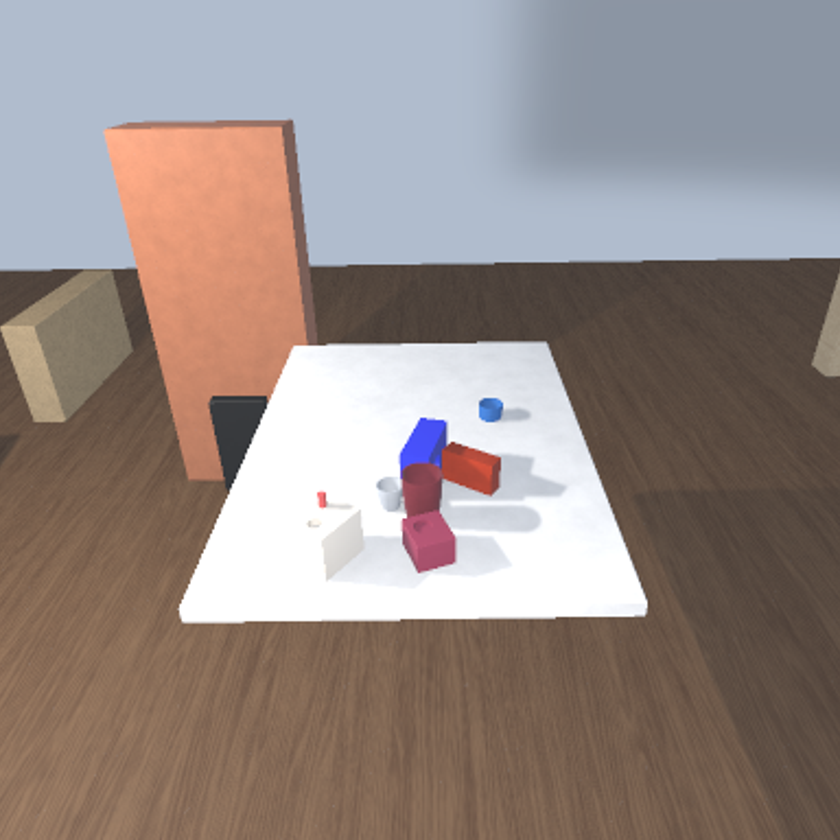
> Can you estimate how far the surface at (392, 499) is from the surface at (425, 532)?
11.3 cm.
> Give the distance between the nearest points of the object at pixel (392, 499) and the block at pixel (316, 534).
8.5 cm.
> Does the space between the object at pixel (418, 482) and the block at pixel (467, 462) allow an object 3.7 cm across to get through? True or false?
True.
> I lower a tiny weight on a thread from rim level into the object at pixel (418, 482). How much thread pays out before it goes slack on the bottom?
8.4 cm.
